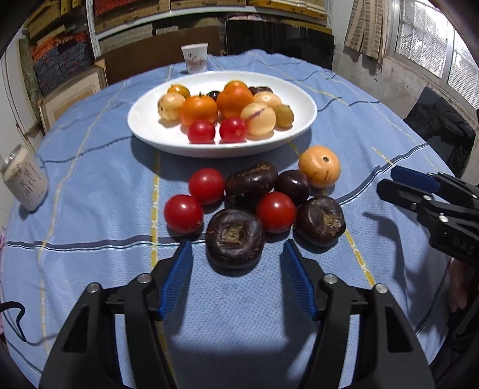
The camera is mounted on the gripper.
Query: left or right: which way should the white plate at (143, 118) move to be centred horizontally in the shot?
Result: right
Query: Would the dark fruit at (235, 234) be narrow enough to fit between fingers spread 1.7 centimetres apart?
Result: no
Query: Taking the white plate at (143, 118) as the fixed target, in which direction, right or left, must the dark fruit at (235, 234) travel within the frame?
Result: left
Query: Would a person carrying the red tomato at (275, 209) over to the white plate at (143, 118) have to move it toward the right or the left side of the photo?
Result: left
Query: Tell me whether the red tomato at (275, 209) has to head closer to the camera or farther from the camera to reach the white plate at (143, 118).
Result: farther
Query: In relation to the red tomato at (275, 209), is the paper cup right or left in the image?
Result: left
